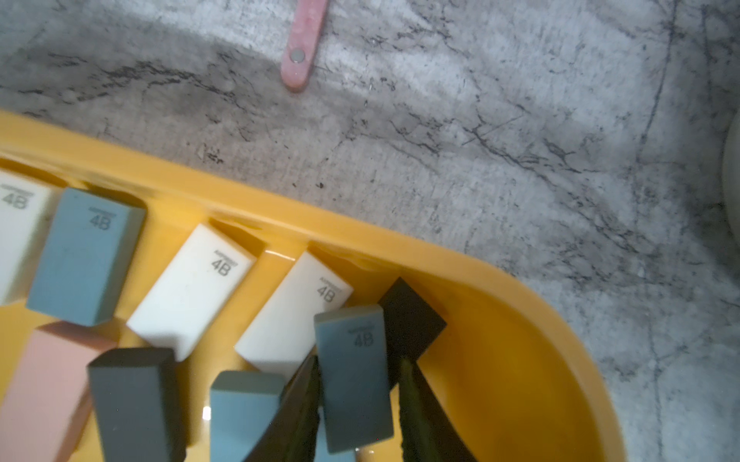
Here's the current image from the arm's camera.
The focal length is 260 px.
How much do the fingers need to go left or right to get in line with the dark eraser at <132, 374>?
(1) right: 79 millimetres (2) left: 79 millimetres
(2) left: 79 millimetres

